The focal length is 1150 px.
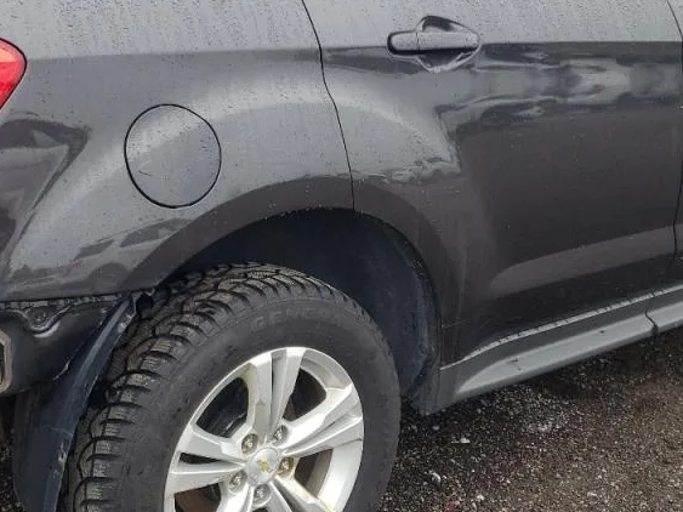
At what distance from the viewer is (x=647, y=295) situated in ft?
10.7

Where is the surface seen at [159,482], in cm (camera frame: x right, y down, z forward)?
(-35, 43, 222)

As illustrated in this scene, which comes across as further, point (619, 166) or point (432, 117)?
point (619, 166)

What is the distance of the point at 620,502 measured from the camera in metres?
3.08

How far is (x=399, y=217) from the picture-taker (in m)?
2.50

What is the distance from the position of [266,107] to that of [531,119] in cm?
76

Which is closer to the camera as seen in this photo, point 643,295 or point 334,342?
point 334,342

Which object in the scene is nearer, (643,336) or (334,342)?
(334,342)

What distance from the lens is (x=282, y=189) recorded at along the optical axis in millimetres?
2265

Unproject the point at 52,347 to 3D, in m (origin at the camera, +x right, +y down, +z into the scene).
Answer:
(-0.53, 0.17, 2.08)

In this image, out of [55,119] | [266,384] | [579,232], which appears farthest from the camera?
[579,232]

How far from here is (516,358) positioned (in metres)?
2.97

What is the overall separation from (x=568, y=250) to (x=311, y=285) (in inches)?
33.6

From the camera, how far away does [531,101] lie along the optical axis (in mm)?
2703

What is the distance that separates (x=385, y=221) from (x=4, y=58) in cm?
91

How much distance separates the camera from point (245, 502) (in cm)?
240

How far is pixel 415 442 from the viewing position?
11.1 ft

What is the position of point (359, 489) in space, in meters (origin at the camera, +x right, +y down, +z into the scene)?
(0.04, 0.52, 2.58)

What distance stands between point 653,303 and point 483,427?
2.03 feet

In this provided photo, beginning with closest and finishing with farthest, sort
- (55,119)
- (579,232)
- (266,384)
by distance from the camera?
(55,119) → (266,384) → (579,232)

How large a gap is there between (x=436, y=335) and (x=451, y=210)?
0.33m

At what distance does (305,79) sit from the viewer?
2.30 m

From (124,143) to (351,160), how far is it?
20.1 inches
